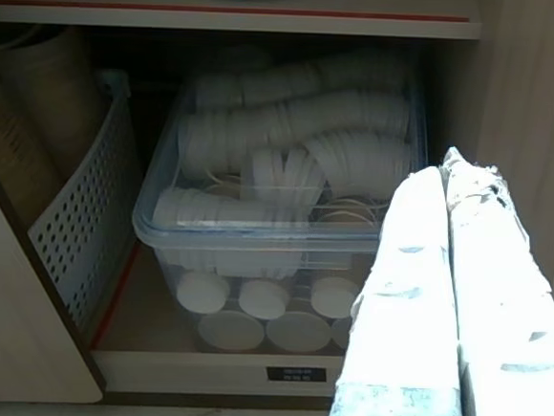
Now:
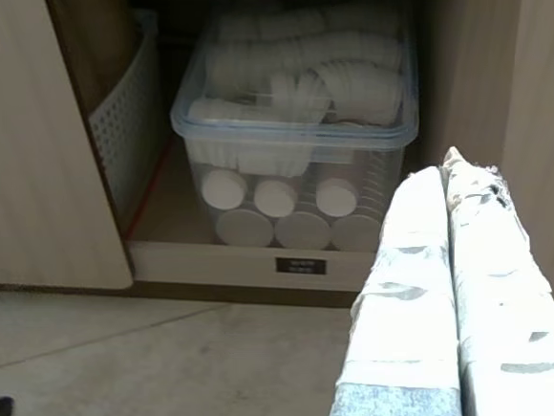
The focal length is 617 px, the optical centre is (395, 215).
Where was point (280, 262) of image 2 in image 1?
[272, 371]
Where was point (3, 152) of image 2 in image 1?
out of view
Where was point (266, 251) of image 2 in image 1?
[254, 358]
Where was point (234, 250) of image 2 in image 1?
[218, 358]
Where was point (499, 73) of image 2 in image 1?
[536, 214]
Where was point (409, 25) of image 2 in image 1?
[416, 80]
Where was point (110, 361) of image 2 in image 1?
out of view
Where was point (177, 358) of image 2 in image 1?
out of view
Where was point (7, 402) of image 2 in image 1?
out of view
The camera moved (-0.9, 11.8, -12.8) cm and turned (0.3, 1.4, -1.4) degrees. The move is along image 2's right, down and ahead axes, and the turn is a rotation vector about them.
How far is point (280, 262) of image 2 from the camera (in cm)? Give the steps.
In image 1: (272, 371)
Lens distortion: small
Without the rotation = (272, 371) rotated by (-0.3, -1.4, 1.4) degrees = (252, 372)
Parallax in y = 372 - 262 = 110 px
Pixels from centre = 372 - 215 = 157 px
Depth = (focal length · move down - pixels from centre · move ahead) / parallax = (617 · 11.8 - 157 · (-12.8)) / 110 = (7280.6 - (-2009.6)) / 110 = 9290.2 / 110 = 84.5 cm
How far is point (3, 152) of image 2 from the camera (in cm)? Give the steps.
In image 1: out of view, so can't triangulate
Estimated depth ≈ 68.7 cm
